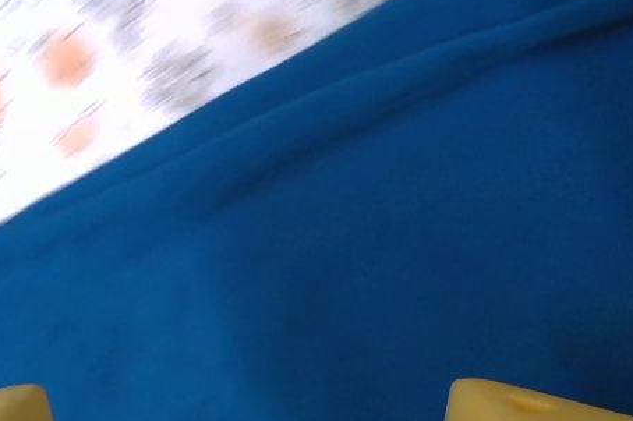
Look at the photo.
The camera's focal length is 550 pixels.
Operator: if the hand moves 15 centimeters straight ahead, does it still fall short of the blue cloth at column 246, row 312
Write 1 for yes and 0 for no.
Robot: 0
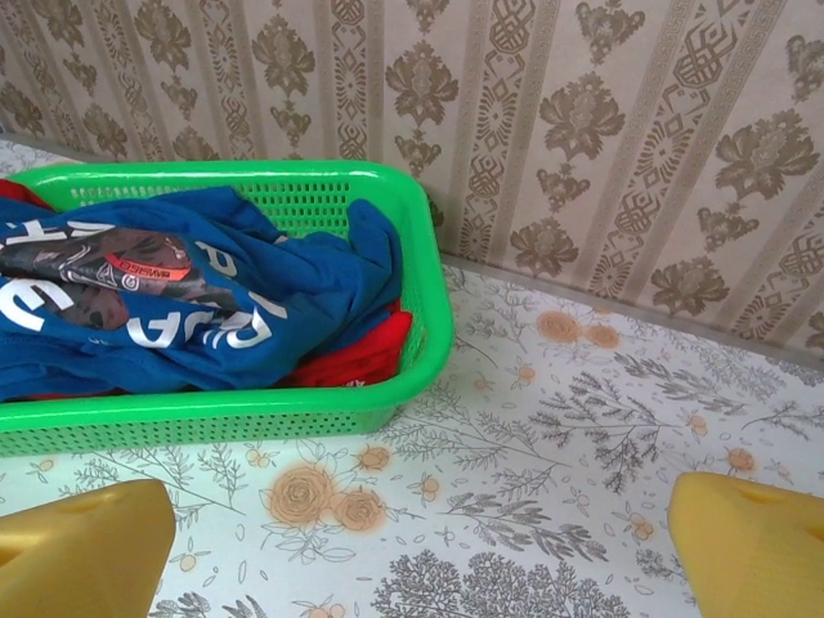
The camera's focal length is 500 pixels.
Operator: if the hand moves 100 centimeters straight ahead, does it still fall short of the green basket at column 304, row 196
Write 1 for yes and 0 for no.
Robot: 0
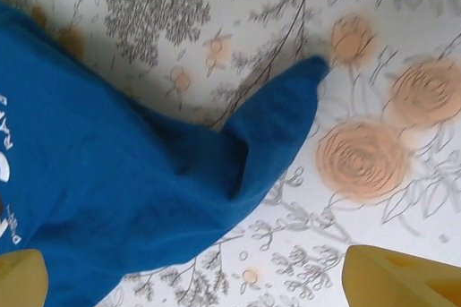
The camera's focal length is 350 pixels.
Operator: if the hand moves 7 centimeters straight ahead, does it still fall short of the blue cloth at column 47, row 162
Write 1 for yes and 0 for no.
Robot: 1
